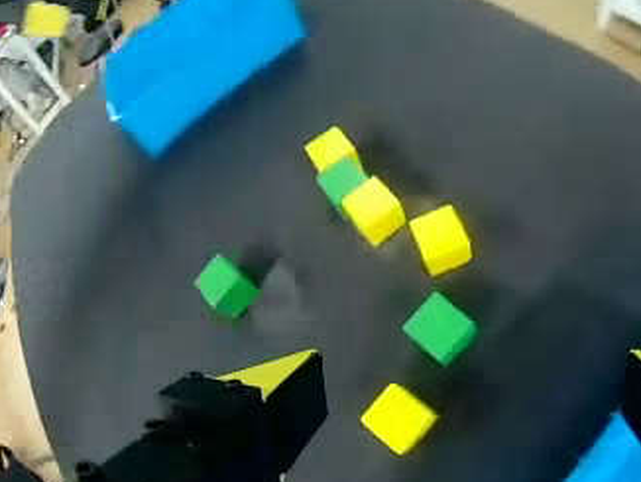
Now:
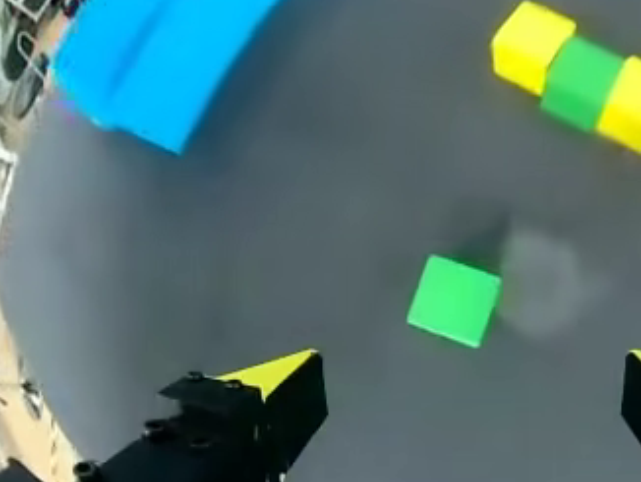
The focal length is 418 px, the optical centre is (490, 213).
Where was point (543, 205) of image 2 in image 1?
[301, 257]
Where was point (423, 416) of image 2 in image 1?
[197, 350]
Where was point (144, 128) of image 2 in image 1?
[142, 135]
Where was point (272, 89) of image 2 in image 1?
[215, 141]
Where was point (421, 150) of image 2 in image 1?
[261, 204]
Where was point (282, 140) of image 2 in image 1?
[205, 173]
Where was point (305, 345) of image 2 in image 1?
[166, 288]
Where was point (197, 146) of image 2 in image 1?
[168, 158]
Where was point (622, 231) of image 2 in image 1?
[336, 288]
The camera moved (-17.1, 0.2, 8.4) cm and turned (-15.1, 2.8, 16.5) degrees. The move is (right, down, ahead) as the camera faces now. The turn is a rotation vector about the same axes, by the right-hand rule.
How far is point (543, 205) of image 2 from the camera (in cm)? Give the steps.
Match in image 1: (301, 257)
Lens distortion: too large to triangulate
Estimated depth ≈ 19.4 cm
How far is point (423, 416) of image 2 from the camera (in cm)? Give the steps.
Match in image 1: (197, 350)
Lens distortion: too large to triangulate
Estimated depth ≈ 17.6 cm
